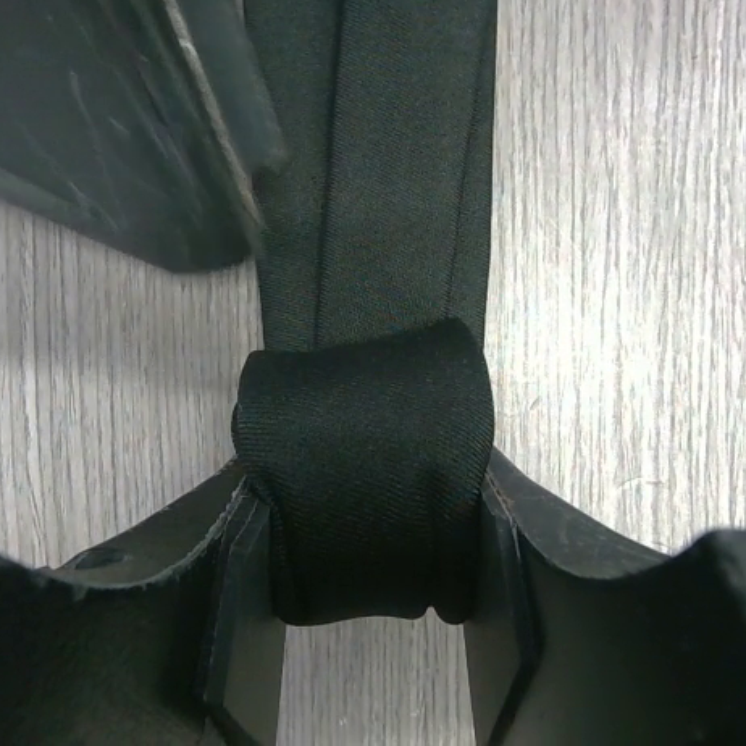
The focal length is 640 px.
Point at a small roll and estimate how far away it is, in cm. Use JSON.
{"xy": [365, 456], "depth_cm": 11.5}
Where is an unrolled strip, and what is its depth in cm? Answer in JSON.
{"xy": [378, 149], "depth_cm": 14.9}
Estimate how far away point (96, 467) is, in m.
0.154
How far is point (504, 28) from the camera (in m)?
0.149
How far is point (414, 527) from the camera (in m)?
0.115
